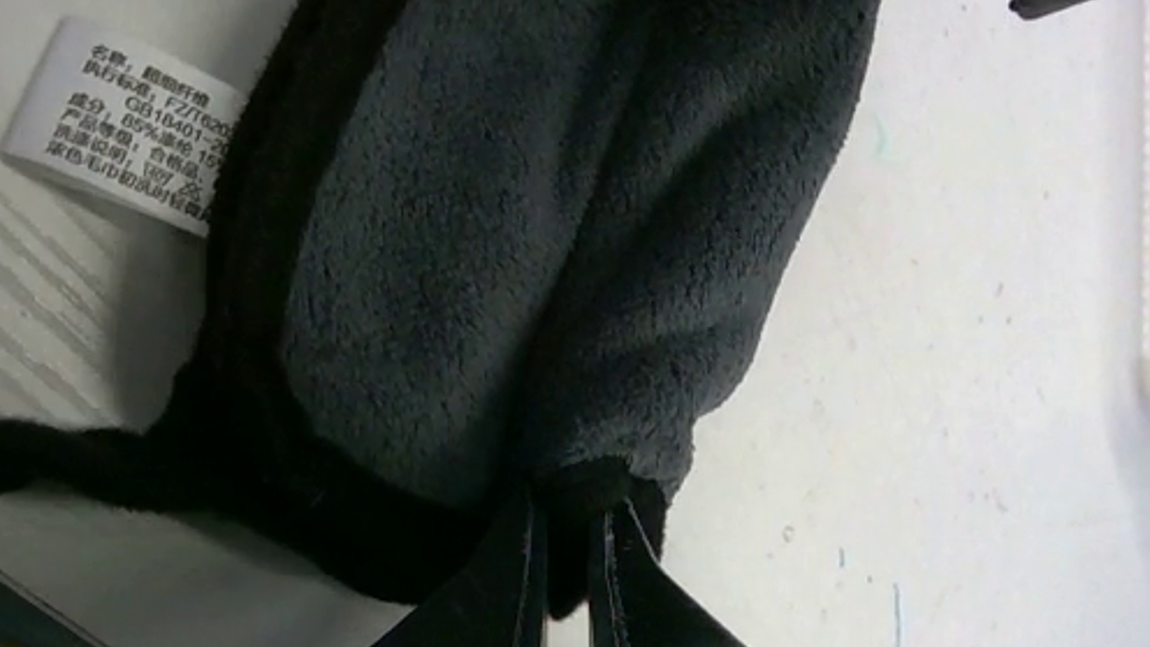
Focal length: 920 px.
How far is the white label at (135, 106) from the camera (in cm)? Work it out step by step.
Physical size ≈ 2.2 cm
Edge pixels: (100, 196), (158, 50)
Size in pixels = √((158 - 100)² + (196 - 50)²) = 157 px
Depth = focal length × physical size / size in pixels = 920 × 2.2 / 157 = 12.9 cm
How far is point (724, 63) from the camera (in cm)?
15.4
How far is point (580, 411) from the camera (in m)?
0.140
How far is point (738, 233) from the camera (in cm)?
15.2
